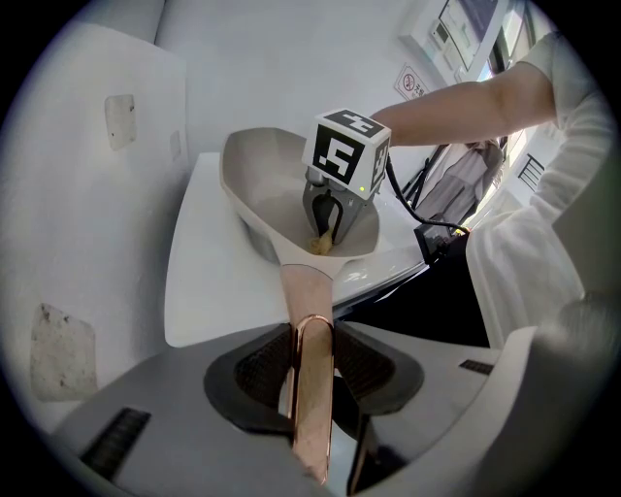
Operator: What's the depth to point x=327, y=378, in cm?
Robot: 8.2 centimeters
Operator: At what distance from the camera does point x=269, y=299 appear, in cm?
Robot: 14.4 centimeters
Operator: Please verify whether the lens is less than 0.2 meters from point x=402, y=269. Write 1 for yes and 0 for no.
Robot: 0
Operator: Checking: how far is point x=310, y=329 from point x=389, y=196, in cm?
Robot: 66.4 centimeters
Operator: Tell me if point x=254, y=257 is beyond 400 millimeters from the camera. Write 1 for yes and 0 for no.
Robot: 0
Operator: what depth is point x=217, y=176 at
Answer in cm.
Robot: 24.0 centimeters
